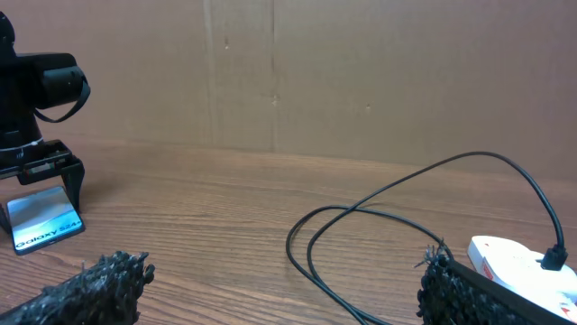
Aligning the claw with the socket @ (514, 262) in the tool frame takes 22 cm to the right and 14 cm down.
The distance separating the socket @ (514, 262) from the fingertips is 30 cm.
